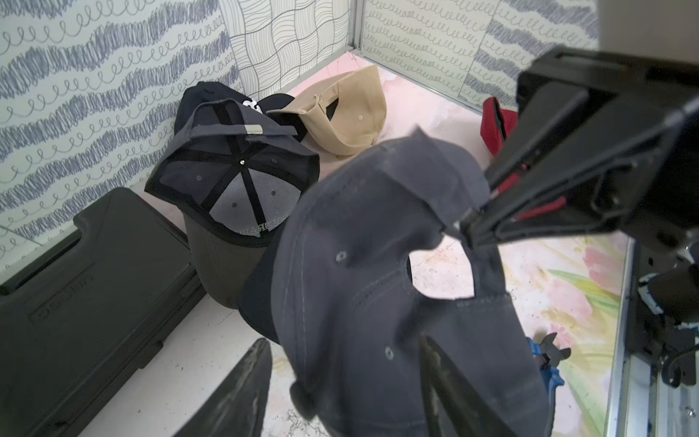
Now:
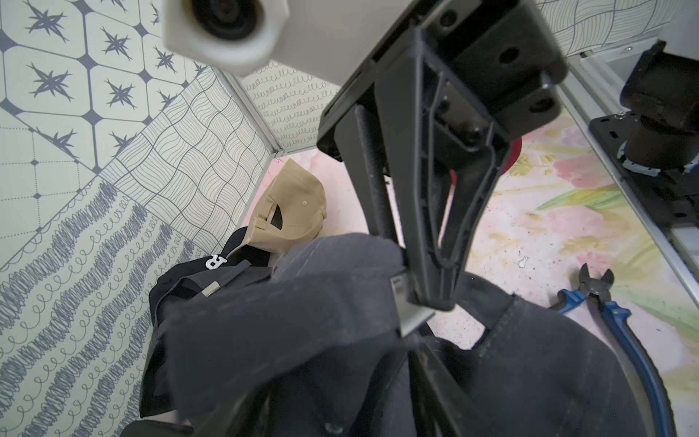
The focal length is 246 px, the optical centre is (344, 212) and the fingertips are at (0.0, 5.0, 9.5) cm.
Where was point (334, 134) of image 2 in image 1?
[543, 84]
